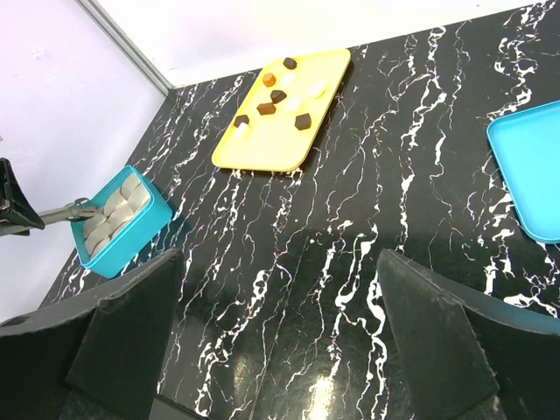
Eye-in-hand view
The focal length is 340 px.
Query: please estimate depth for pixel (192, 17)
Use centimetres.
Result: 79.3
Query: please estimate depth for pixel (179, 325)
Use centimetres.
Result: 52.6
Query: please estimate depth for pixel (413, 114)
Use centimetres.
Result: 53.3
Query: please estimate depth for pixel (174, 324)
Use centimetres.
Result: 53.2
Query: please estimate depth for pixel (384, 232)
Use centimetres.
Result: 45.0
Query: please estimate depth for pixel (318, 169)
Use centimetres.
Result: 56.5
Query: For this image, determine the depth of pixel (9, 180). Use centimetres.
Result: 52.0
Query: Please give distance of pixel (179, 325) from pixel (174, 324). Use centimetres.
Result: 1.1
